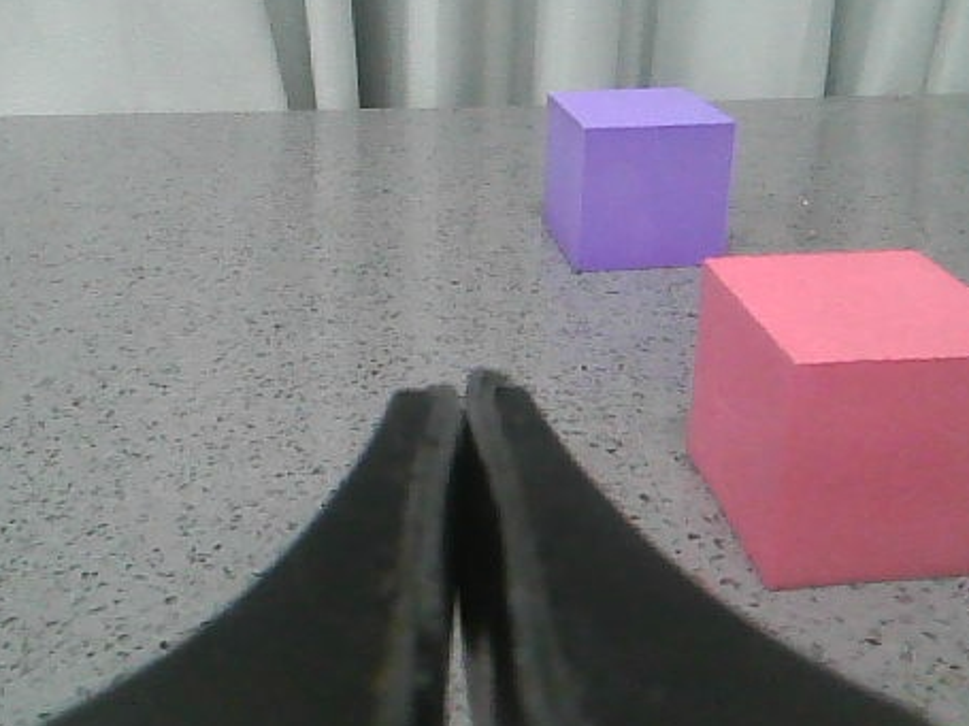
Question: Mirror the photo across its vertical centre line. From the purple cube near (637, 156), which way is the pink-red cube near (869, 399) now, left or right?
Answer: Left

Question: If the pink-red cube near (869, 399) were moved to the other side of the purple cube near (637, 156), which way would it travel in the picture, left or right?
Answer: Left

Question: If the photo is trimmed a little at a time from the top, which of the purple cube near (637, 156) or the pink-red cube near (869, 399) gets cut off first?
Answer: The purple cube

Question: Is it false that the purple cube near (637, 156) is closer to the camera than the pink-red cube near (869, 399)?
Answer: Yes

